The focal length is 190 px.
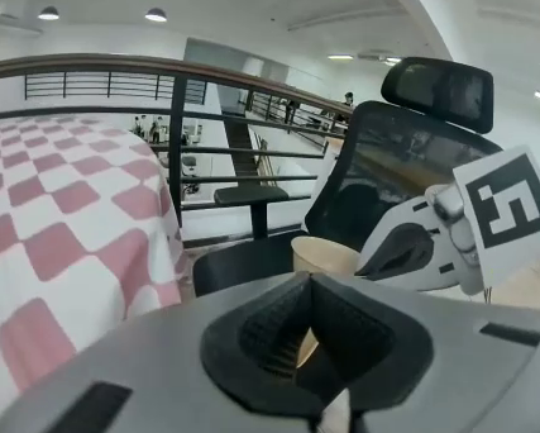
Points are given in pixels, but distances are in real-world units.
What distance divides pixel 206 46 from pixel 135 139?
638.5 cm

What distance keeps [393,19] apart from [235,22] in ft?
14.495

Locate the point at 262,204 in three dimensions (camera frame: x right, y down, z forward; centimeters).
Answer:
(-2.5, -3.8, 61.7)

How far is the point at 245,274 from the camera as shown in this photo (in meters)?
0.560

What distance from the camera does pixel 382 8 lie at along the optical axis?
1904 millimetres

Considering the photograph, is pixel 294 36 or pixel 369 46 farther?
pixel 294 36

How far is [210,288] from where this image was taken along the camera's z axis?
52.7cm

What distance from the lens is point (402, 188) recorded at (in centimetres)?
47.7

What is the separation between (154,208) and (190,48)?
6.643 metres

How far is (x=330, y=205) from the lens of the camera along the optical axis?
0.666 m

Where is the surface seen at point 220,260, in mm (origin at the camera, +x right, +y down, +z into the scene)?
(-147, 131, 579)

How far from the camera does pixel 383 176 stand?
0.516 m

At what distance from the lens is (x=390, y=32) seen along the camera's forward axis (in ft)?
8.312

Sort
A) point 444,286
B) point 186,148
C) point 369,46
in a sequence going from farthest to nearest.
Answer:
point 369,46, point 186,148, point 444,286

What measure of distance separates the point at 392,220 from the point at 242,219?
3.989 ft

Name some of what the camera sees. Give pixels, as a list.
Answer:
- bowl (324, 255)

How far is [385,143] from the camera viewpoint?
50.1 cm

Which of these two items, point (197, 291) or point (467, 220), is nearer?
point (467, 220)
